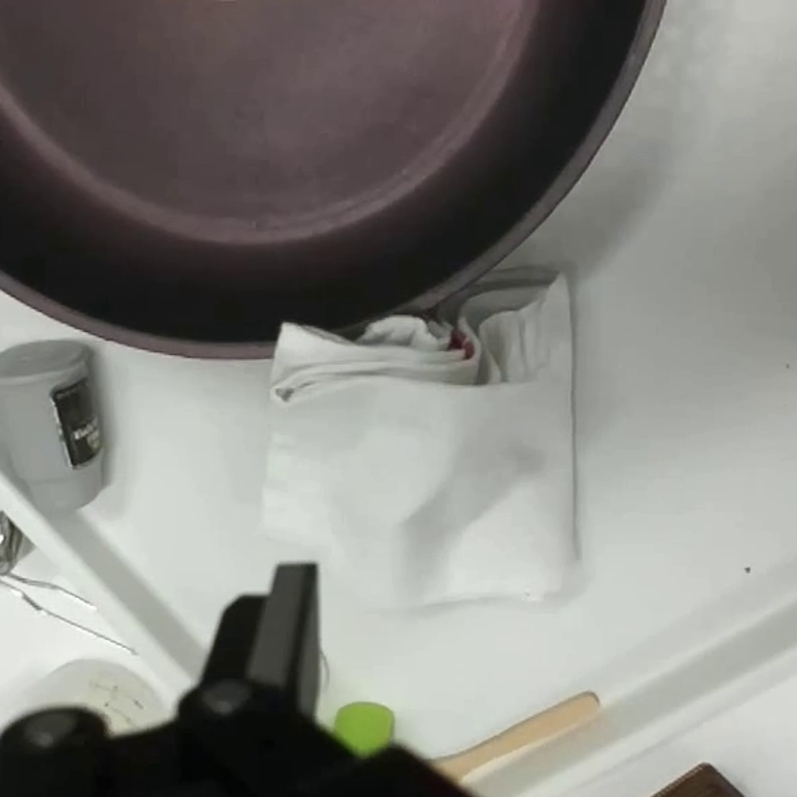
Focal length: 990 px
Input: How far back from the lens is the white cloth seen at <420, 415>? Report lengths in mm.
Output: 356 mm
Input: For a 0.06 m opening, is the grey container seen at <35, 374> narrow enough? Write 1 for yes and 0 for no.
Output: 1
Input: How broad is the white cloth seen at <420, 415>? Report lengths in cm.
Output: 12.9 cm
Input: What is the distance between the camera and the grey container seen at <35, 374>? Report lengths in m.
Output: 0.419 m
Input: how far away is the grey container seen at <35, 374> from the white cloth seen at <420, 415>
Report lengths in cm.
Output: 17.3 cm
